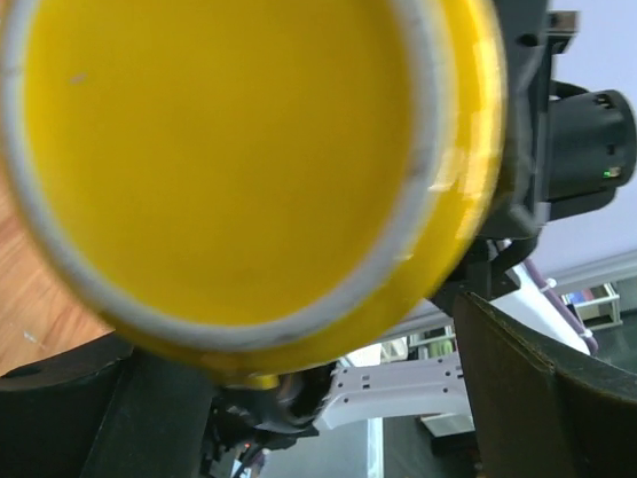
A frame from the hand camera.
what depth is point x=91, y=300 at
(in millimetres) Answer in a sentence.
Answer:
Its depth is about 66 millimeters.
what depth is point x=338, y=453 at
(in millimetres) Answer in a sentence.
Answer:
Its depth is about 838 millimeters.
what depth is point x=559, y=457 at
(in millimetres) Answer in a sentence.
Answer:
Its depth is about 71 millimeters.
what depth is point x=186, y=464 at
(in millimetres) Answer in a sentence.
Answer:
Its depth is about 110 millimeters.
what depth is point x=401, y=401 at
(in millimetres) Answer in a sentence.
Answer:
Its depth is about 482 millimeters.
